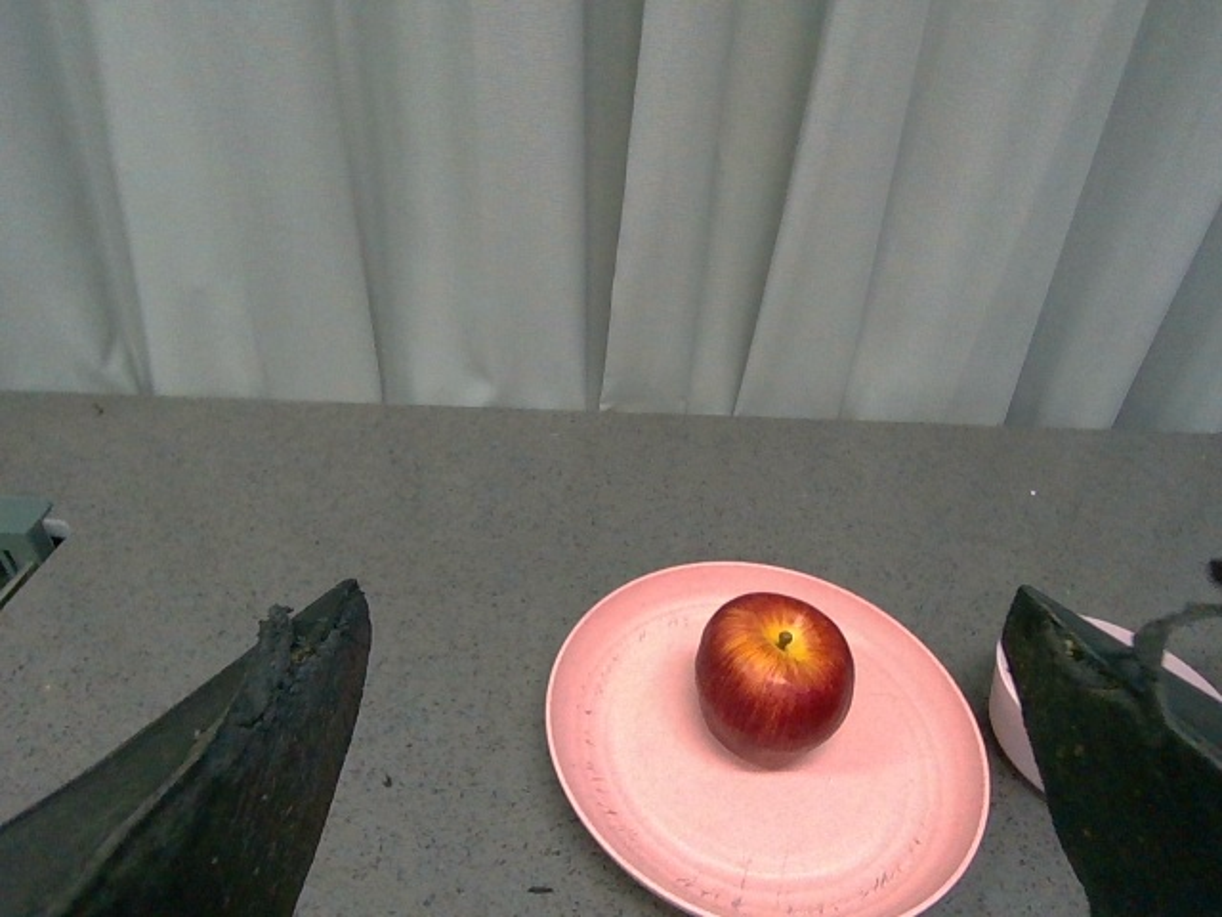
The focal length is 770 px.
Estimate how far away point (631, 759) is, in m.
0.391
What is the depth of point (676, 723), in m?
0.411
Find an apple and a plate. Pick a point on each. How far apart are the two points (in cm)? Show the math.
Apple: at (774, 660), depth ≈ 36.2 cm
Plate: at (867, 830), depth ≈ 36.7 cm
Offset across the image ≈ 9.6 cm
Depth offset = 36.7 − 36.2 = 0.5 cm
Straight-line distance = √(offset across the image² + depth offset²) = √(9.6² + 0.5²) = 9.6 cm
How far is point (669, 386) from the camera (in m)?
0.695
